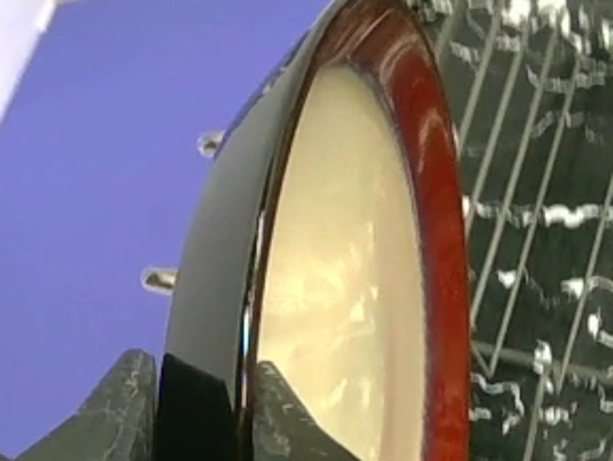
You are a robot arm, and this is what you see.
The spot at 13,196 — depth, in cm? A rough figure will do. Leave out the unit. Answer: 54
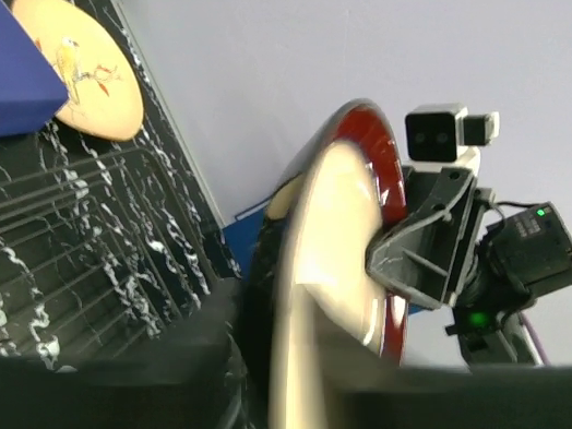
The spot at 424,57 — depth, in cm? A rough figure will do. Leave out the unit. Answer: 69
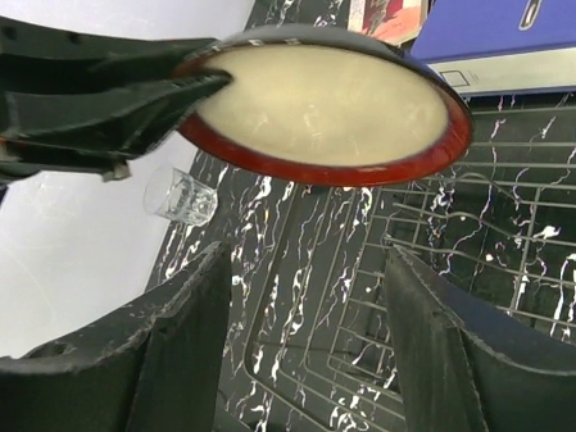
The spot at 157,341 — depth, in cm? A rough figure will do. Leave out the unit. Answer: 8
